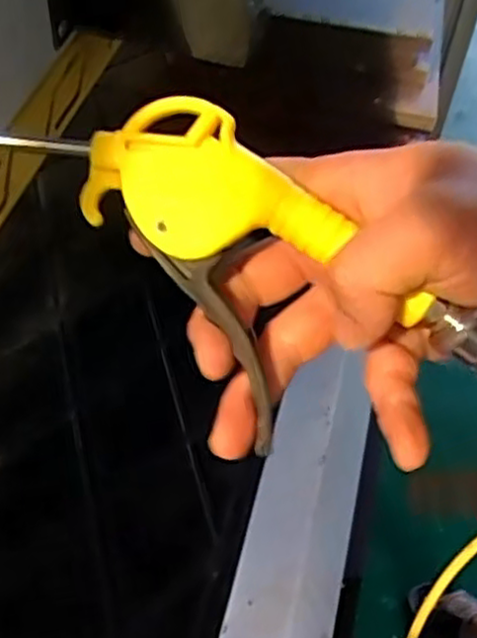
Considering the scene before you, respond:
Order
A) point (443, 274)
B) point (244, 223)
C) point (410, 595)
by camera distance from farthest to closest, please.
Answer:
1. point (410, 595)
2. point (244, 223)
3. point (443, 274)

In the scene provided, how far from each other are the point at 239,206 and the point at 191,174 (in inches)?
0.80

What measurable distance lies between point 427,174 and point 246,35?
0.267 meters

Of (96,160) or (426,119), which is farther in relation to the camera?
(426,119)

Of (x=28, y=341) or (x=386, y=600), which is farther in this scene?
(x=386, y=600)

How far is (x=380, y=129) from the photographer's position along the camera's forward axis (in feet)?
2.997

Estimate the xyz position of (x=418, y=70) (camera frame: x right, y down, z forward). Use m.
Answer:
(0.201, -0.276, 0.833)

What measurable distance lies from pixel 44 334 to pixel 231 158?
1.490ft

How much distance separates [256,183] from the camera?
26.1cm

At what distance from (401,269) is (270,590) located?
423mm

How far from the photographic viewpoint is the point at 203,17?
43.4 cm

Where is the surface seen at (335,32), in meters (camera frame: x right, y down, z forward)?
(0.102, -0.302, 0.787)

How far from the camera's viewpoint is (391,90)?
0.876m

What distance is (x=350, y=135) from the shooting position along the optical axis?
0.899 metres

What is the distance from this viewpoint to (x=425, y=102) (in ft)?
2.664

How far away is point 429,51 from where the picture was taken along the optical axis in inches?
32.70

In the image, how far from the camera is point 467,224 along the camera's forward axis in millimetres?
226

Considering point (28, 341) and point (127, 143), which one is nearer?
point (127, 143)

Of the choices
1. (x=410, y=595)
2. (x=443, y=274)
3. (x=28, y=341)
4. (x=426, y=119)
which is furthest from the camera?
(x=410, y=595)

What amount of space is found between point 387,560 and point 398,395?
1287mm

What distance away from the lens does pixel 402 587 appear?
143.6 centimetres

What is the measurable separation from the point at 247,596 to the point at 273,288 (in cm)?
37.5

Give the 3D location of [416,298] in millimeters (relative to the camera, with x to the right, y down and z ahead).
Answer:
(62, -7, 256)
